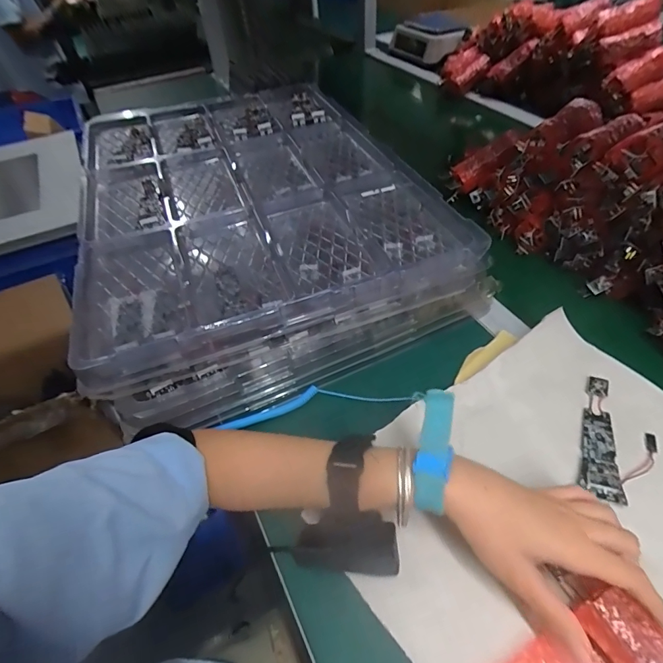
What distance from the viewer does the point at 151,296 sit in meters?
0.424

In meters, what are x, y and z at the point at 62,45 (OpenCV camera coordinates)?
(-1.123, -1.191, 1.705)

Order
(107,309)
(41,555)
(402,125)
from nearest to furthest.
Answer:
1. (41,555)
2. (107,309)
3. (402,125)

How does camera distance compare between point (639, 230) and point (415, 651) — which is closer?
point (415, 651)

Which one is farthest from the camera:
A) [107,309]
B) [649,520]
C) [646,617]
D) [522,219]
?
[522,219]

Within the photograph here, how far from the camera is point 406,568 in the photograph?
29.5 centimetres

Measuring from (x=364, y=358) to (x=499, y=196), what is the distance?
33.5 cm

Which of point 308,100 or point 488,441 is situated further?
point 308,100

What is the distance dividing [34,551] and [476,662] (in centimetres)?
27.2

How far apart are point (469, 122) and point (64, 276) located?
3.119 ft

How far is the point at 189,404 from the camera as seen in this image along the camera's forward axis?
362 mm

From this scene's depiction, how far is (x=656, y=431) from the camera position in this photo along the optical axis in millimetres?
358

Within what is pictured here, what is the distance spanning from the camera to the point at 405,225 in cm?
46.5

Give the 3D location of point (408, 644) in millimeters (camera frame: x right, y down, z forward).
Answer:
(51, 208, 272)

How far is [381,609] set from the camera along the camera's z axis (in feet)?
0.933

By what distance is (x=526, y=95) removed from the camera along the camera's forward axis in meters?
0.893

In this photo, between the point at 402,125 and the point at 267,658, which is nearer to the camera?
the point at 267,658

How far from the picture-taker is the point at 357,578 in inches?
11.61

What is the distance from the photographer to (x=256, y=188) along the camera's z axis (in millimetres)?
553

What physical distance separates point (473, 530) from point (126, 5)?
2472 millimetres

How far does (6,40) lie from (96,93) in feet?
3.800

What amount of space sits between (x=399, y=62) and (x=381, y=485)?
1.215 metres

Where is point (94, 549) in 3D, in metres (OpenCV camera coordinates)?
(-0.134, 0.124, 0.232)
